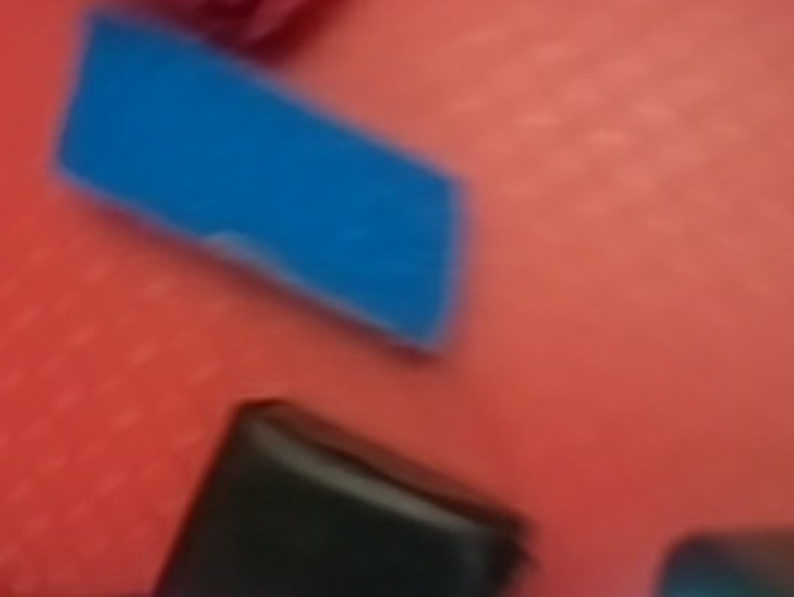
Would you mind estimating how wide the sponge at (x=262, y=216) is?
Just about 2.4 centimeters.

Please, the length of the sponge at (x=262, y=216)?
Roughly 6.5 centimeters.

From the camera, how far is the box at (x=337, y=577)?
That's 14.3 centimeters.

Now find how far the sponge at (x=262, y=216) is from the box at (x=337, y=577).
Roughly 5.3 centimeters.

